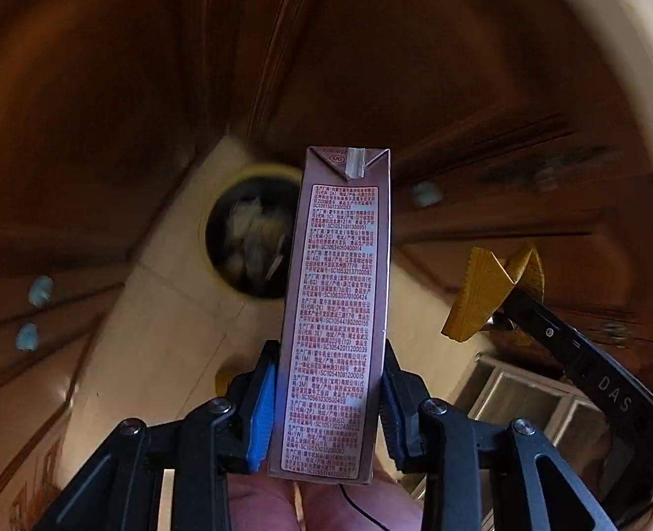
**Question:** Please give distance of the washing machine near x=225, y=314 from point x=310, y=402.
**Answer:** No washing machine in view, so I can't say.

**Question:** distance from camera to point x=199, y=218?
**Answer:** Point x=199, y=218 sits about 25.2 in away.

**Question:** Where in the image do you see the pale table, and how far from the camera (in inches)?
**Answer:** The camera can't see the pale table from here.

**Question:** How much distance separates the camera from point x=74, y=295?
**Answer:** 13.4 in, roughly.

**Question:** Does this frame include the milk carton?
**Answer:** Yes

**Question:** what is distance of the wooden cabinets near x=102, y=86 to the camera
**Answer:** Its depth is about 6.1 in.

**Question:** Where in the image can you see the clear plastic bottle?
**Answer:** I can't tell, because I don't see any clear plastic bottle.

